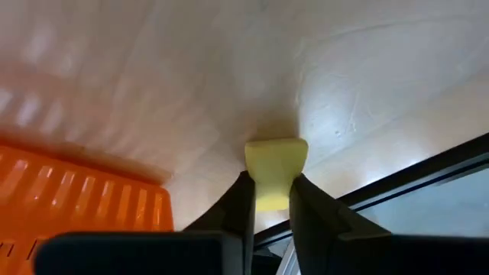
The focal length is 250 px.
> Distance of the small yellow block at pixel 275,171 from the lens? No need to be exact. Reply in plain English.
Looking through the camera, the small yellow block at pixel 275,171 is about 10 cm away.
